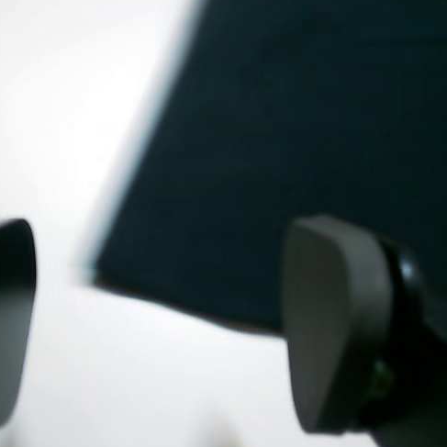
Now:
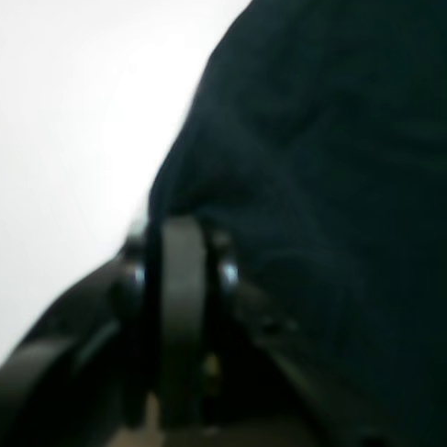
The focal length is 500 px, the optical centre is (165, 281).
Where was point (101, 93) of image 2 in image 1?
[25, 112]
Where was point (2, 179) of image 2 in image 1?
out of view
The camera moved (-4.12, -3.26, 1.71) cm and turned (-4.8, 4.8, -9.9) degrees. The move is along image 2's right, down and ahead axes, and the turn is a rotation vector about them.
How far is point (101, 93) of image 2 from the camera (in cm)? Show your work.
In image 1: (25, 112)
Lens distortion: small
Without the rotation = (25, 112) rotated by (4.8, -4.8, 9.9) degrees = (10, 32)
Disparity in x = 10 - 101 = -91 px
Pixels from centre = 10 - 165 = -155 px
Depth = (focal length * move right - pixels from centre * move ahead) / disparity = (500 * (-4.12) - (-155) * 1.71) / (-91) = (-2060 - (-265.05)) / (-91) = -1794.95 / (-91) = 19.7 cm
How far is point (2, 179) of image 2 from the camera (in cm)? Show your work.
In image 1: out of view, so can't triangulate
Estimated depth: about 18.8 cm
